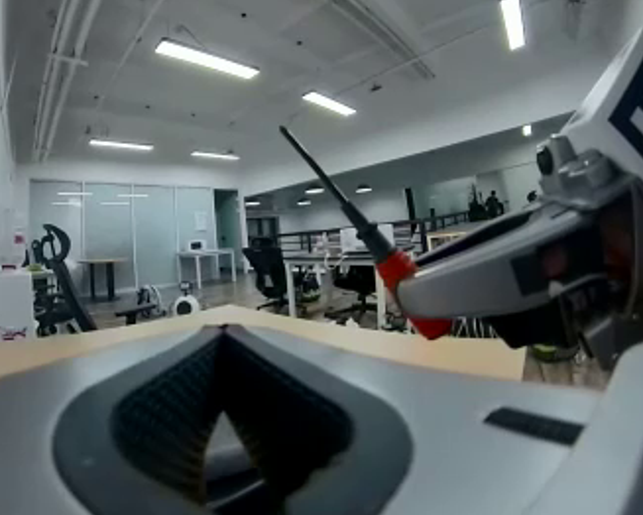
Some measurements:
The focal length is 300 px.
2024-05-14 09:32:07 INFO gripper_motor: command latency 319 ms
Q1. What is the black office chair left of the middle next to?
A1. a white desk

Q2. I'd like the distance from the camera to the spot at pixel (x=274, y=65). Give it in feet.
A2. 12

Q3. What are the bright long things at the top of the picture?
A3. ceiling lights

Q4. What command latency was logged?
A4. 319 ms

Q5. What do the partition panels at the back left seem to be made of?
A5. glass

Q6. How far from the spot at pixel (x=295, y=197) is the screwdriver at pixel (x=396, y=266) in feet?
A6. 16

